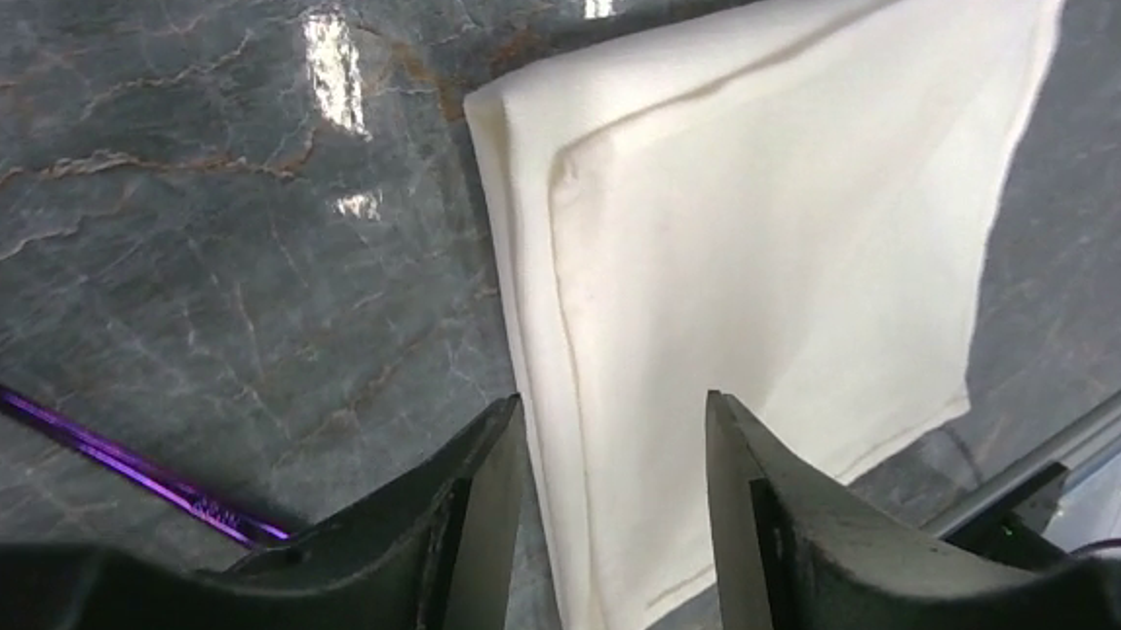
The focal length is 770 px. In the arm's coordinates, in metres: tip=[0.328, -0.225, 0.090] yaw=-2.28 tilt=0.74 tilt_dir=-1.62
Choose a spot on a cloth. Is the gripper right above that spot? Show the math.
Cloth: at (741, 201)
Where the gripper would land: (446, 284)
Offset right in the image ~ 0.102 m
Offset up in the image ~ 0.006 m
Image right, in the arm's axes = (cos(yaw), sin(yaw)) = (cos(-2.28), sin(-2.28)) = (-0.651, -0.759)
Image up, in the arm's axes = (-sin(yaw), cos(yaw)) = (0.759, -0.651)
Move = offset right * image right + offset up * image up = 0.102 * (-0.651, -0.759) + 0.006 * (0.759, -0.651) = (-0.062, -0.081) m
New position = tip + move = (0.328, -0.225) + (-0.062, -0.081) = (0.266, -0.306) m
Distance to move = sqrt((-0.062)**2 + (-0.081)**2) = 0.102 m
Lined up (within 0.02 m)? 0.102 >= 0.02, so no
